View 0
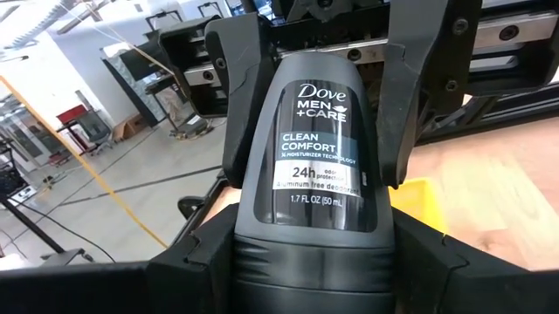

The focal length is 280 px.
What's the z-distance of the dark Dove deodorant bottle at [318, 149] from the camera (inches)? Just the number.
3.1

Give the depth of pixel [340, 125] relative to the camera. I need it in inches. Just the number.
3.2

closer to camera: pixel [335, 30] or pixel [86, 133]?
pixel [335, 30]

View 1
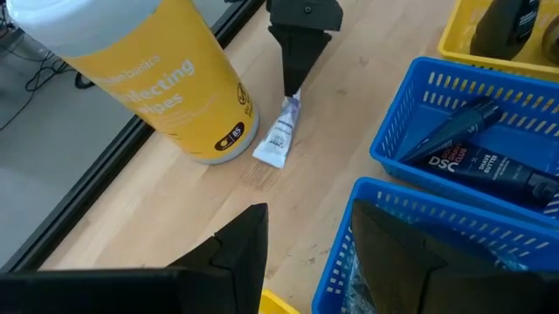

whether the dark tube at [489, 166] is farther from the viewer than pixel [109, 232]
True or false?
false

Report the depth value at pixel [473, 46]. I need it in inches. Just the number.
10.9

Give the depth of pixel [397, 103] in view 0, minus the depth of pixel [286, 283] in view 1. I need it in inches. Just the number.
-7.3

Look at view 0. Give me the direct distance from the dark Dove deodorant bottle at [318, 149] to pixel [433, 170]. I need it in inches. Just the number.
16.2

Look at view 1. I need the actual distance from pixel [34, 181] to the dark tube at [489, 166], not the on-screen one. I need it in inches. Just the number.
90.6

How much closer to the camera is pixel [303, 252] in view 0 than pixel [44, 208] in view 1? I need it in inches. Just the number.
61.5

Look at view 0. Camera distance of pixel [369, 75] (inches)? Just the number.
5.5

